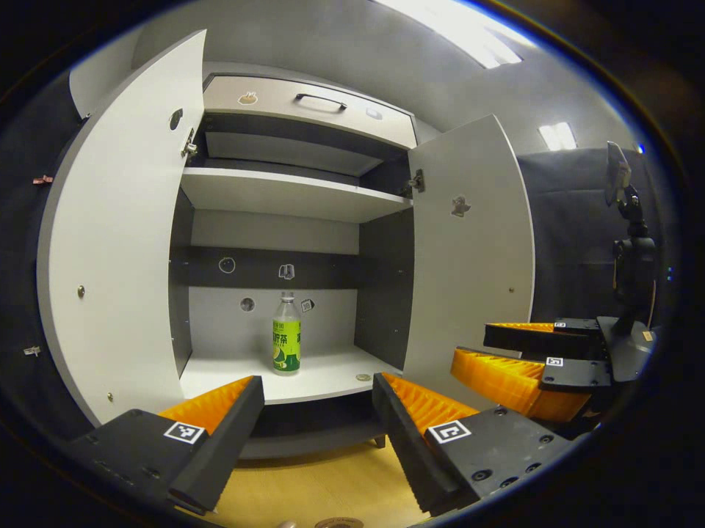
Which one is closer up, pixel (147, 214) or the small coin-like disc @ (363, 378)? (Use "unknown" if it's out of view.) pixel (147, 214)
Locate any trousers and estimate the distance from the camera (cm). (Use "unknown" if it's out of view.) unknown
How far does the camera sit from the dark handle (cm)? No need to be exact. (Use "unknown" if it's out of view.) 40 centimetres
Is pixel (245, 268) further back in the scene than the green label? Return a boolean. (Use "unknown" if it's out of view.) true
